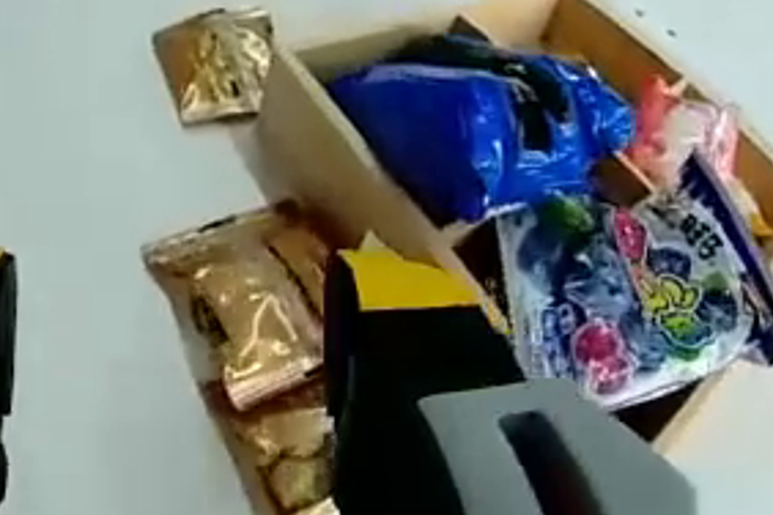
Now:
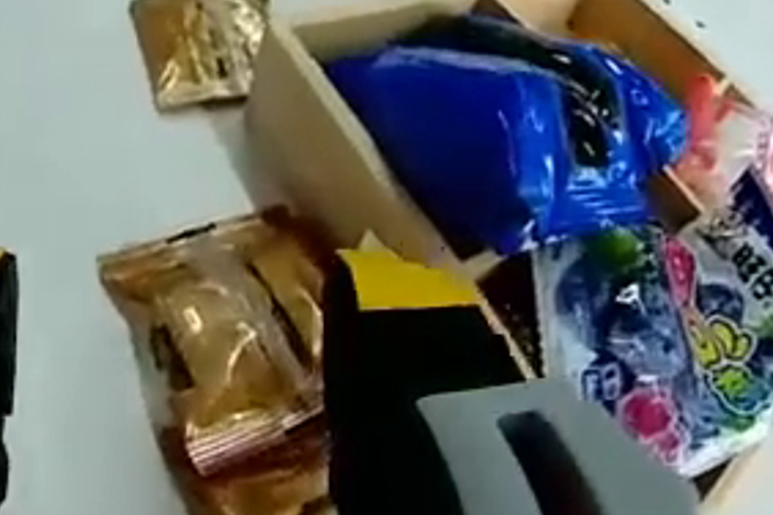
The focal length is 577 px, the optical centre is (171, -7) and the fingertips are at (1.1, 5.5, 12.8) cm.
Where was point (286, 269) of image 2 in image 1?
[299, 247]
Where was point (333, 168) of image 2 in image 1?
[335, 168]
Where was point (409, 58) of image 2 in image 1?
[393, 73]
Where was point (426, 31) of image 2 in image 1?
[408, 50]
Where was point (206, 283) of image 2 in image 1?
[233, 260]
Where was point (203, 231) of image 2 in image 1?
[227, 222]
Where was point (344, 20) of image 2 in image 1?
[337, 44]
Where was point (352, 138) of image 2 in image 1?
[350, 142]
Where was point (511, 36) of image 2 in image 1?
[478, 52]
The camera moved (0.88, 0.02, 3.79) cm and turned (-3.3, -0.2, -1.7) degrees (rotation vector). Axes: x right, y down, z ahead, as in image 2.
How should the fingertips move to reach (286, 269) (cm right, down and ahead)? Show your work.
Same point in image 1: (299, 247)
Lens distortion: large, but it mostly cancels out here
With the camera's turn undone = (299, 247) rotated by (3.3, 0.2, 1.7) degrees = (291, 212)
Disparity in y = 212 - 269 = -57 px
Pixels from centre = 212 - (-7) = 219 px
Depth = (focal length * move down - pixels from centre * move ahead) / disparity = (577 * 0.02 - 219 * 3.79) / (-57) = (11.54 - 830.01) / (-57) = -818.47 / (-57) = 14.4 cm
Right of the camera ~ 3.2 cm
Down from the camera ~ 7.6 cm
Offset = (right, down, depth) - fingertips = (3.2, 7.6, 14.4) - (1.1, 5.5, 12.8) = (2.1, 2.1, 1.6) cm
If I closed now, would that point be between the fingertips? no
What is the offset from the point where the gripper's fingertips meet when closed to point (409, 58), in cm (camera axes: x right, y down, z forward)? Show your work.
Same point in image 1: (393, 73)
Lens distortion: too large to triangulate
Depth by eye ~ 15.6 cm
Right of the camera ~ 6.9 cm
Down from the camera ~ 1.9 cm
Offset = (right, down, depth) - fingertips = (6.9, 1.9, 15.6) - (1.1, 5.5, 12.8) = (5.8, -3.6, 2.8) cm
If I closed now, would that point be between the fingertips? no
